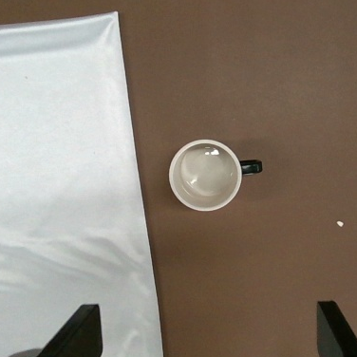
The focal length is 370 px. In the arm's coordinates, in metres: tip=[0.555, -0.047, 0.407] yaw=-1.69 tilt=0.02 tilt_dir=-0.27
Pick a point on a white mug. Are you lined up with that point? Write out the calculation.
White mug: pixel (205, 176)
Spot straight below the gripper: (223, 191)
Offset right in the image: about -0.028 m
Offset up in the image: about 0.020 m
Image right, in the arm's axes = (cos(yaw), sin(yaw)) = (cos(-1.69), sin(-1.69)) = (-0.119, -0.993)
Image up, in the arm's axes = (-sin(yaw), cos(yaw)) = (0.993, -0.119)
Move = offset right * image right + offset up * image up = -0.028 * (-0.119, -0.993) + 0.020 * (0.993, -0.119) = (0.023, 0.025) m
New position = tip + move = (0.555, -0.047) + (0.023, 0.025) = (0.578, -0.022) m
Length of the move = sqrt(0.023^2 + 0.025^2) = 0.034 m
Lined up (within 0.02 m)? 0.034 >= 0.02, so no
